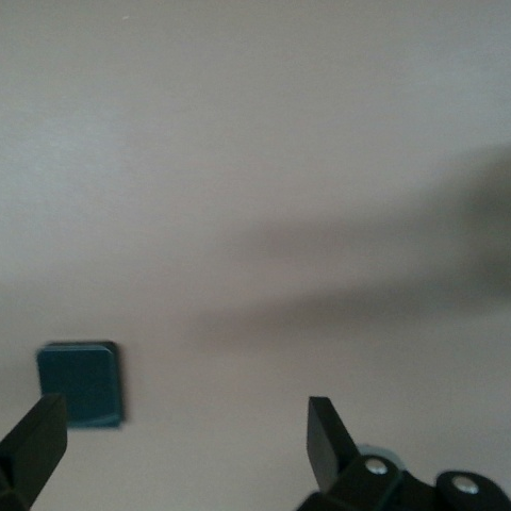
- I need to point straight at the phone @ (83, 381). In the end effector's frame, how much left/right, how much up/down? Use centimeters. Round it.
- Left 11 cm; down 8 cm.
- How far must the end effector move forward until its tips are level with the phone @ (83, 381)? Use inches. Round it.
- 8 in.
